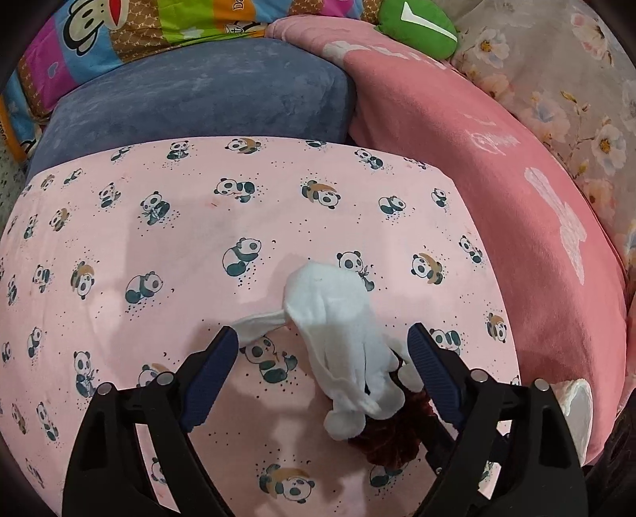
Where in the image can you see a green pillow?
(417, 26)

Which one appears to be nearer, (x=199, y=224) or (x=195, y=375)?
(x=195, y=375)

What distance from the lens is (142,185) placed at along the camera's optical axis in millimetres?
173

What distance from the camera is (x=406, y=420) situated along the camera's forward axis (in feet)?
0.38

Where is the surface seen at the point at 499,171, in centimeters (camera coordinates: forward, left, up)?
(27.4, -25.8, 13.1)

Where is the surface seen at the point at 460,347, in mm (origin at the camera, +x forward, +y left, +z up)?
(172, -114, -73)

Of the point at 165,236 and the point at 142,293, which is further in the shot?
the point at 165,236

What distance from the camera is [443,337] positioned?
0.17 metres

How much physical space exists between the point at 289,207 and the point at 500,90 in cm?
102.2

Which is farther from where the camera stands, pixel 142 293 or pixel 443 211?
pixel 443 211

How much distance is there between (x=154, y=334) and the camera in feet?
0.42

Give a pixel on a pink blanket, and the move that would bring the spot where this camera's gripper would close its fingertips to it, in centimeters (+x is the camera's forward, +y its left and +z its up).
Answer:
(496,179), offset (14.6, -25.2, 15.3)

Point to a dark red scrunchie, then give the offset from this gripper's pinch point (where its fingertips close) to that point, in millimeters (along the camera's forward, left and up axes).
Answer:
(392, 437), offset (-19, -40, -69)

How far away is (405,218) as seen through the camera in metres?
0.22

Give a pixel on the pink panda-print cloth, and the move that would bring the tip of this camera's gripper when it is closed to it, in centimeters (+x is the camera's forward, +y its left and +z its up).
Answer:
(158, 238), offset (2.5, 12.6, 5.2)

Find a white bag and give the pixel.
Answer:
(576,414)

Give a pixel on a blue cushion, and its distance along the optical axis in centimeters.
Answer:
(207,95), 30.1 centimeters

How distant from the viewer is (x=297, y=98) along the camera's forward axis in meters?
0.40

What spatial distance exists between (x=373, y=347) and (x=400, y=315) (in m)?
0.06

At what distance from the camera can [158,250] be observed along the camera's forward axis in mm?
152

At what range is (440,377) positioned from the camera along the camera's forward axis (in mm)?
76

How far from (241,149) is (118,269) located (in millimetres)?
160

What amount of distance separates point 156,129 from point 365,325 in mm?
386
